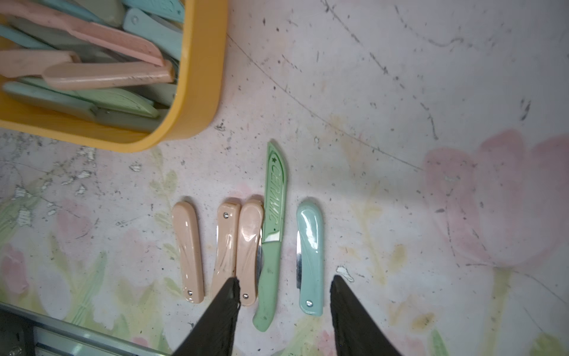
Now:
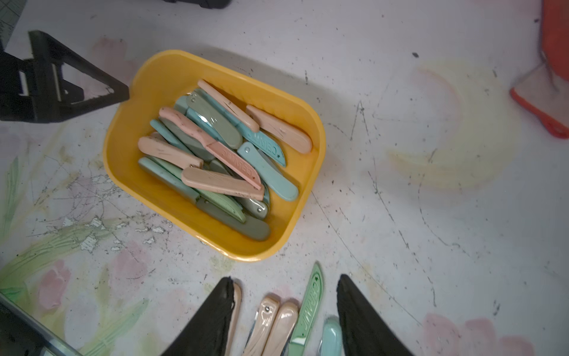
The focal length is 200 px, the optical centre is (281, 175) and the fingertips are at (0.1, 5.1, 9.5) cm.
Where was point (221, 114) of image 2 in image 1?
out of view
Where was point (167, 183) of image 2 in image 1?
[47, 103]
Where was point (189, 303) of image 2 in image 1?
[146, 241]
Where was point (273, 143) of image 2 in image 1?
out of view
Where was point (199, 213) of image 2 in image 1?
[105, 128]
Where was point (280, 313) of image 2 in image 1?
[242, 214]
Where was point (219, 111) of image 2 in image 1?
out of view
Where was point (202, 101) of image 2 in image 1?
out of view
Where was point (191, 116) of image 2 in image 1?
[43, 1]
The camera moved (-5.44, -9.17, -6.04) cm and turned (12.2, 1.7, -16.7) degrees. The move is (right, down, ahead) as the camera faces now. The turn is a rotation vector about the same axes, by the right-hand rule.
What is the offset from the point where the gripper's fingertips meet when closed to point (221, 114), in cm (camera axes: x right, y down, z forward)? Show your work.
Same point in image 1: out of view, so can't triangulate
Depth by eye ~ 27.2 cm
Right of the camera ~ -8.2 cm
Down from the camera ~ -7.7 cm
Offset = (right, down, depth) - fingertips = (-8.2, -7.7, 27.2) - (0.1, 5.1, 9.5) = (-8.3, -12.8, 17.7) cm
Would the fingertips close on that exact spot? no
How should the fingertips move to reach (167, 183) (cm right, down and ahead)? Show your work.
Same point in image 1: (47, 103)
Lens distortion: small
Corrected for the turn = (47, 103) rotated by (-12.2, -1.7, 16.7) degrees = (77, 86)
Disparity in y = 86 - 183 = -97 px
Pixels from centre = 86 - 175 = -89 px
Depth = (focal length * move down - pixels from centre * move ahead) / disparity = (200 * (-9.17) - (-89) * (-6.04)) / (-97) = (-1834 - 537.56) / (-97) = -2371.56 / (-97) = 24.4 cm
Right of the camera = (x - centre x) * depth / focal length = (167 - 281) * 24.4 / 200 = -13.9 cm
Down from the camera = (y - centre y) * depth / focal length = (183 - 175) * 24.4 / 200 = 1.0 cm
Offset = (right, down, depth) - fingertips = (-13.9, 1.0, 24.4) - (0.1, 5.1, 9.5) = (-14.0, -4.1, 14.9) cm
Would the fingertips close on that exact spot? no
